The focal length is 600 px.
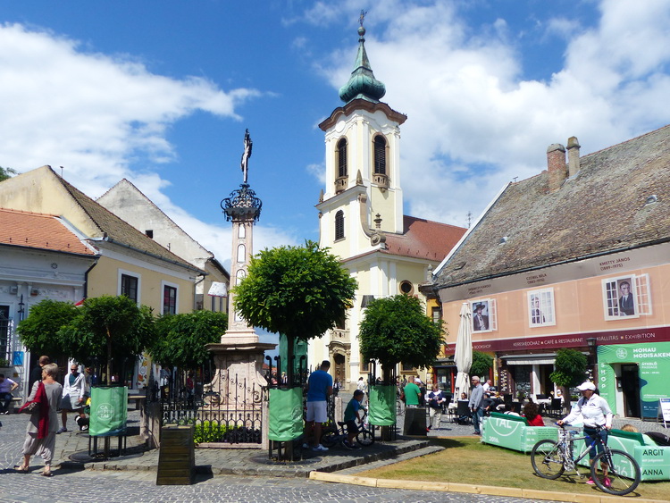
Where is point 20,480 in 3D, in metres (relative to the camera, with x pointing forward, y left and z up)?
(9.12, 4.81, -3.51)

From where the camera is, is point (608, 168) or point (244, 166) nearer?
point (244, 166)

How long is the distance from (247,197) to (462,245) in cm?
2055

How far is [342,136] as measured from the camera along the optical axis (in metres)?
47.8

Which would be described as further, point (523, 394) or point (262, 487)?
point (523, 394)

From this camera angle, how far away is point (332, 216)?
4819 cm

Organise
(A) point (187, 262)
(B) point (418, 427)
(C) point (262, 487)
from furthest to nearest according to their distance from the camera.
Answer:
1. (A) point (187, 262)
2. (B) point (418, 427)
3. (C) point (262, 487)

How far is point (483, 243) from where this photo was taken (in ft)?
105

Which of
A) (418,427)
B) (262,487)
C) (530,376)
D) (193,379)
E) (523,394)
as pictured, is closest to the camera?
(262,487)

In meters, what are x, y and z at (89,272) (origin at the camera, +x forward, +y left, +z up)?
(24.36, 10.03, -0.84)

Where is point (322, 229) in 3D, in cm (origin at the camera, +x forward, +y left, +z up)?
(4950, 100, 186)

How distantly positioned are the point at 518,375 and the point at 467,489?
19357mm

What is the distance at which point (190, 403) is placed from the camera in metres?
13.5

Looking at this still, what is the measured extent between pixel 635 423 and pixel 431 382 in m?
15.7

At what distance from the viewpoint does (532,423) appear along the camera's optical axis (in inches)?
492

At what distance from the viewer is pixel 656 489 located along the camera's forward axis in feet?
29.6

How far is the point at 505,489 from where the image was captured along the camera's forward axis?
8.45m

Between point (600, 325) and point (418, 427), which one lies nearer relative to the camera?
point (418, 427)

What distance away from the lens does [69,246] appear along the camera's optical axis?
24094 mm

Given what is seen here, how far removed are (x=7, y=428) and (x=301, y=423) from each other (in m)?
9.92

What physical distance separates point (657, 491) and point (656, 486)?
0.50 metres

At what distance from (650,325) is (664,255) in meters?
2.54

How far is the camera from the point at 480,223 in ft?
114
